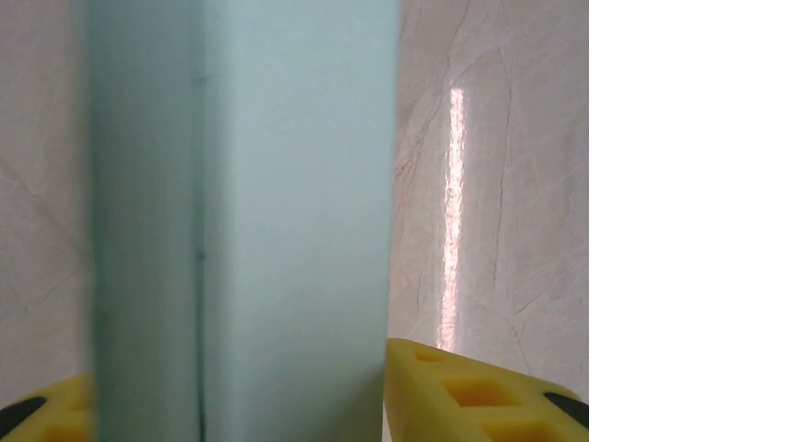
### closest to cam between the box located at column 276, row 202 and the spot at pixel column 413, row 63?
the box located at column 276, row 202

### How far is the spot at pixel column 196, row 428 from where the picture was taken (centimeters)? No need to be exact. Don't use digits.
seven centimetres

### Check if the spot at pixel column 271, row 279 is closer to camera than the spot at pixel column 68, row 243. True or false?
true

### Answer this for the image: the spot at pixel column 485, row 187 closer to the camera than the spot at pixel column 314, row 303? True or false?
false

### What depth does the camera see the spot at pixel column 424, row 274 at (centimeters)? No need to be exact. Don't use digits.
eighteen centimetres

